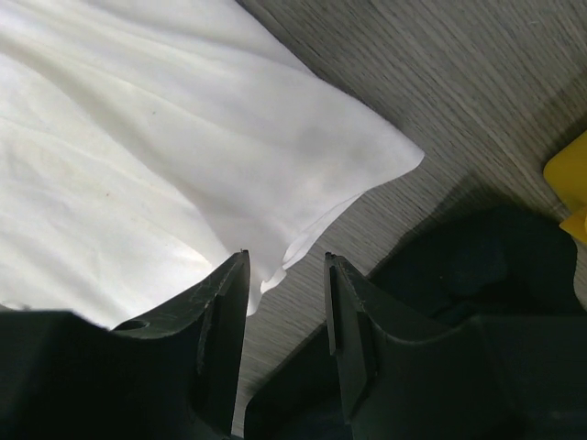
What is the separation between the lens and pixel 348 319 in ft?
0.32

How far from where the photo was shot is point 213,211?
0.614ft

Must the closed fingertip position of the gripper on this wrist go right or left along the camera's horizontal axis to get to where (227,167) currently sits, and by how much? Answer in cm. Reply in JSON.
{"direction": "left", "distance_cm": 3.0}

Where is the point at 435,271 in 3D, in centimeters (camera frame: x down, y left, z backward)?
(3.0, -8.0, -20.4)

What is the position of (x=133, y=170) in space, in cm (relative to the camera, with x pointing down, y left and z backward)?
(-2.4, 7.8, -17.3)

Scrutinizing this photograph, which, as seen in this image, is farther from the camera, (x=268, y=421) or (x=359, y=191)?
(x=268, y=421)

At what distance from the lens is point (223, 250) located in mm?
196

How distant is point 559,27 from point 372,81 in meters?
0.09

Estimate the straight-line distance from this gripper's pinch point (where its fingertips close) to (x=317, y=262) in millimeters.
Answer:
69

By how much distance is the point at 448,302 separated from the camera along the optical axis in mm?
215

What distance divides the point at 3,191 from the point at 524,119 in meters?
0.26

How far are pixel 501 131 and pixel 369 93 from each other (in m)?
0.08

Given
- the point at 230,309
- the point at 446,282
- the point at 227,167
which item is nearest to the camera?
the point at 230,309

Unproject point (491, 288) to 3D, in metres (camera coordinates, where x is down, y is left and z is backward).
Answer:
(0.041, -0.116, -0.211)

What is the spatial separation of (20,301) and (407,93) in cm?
23.8

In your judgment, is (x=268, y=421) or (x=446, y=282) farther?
(x=268, y=421)

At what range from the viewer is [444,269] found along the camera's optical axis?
201 millimetres

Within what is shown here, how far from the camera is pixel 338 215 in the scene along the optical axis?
0.20 meters

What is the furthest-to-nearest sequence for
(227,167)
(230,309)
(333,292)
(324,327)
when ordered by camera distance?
(324,327), (227,167), (333,292), (230,309)

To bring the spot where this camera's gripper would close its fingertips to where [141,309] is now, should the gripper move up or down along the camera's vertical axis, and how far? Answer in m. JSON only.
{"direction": "down", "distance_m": 0.036}

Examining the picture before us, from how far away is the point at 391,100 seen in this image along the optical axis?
173 millimetres

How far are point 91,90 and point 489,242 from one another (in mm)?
202

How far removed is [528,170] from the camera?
0.20 m

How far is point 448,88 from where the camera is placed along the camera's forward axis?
173 mm

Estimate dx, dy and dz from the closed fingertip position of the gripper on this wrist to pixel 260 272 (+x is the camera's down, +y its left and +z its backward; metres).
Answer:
(0.012, 0.017, -0.053)

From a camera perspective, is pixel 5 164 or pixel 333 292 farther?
pixel 5 164

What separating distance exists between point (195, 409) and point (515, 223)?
0.18 metres
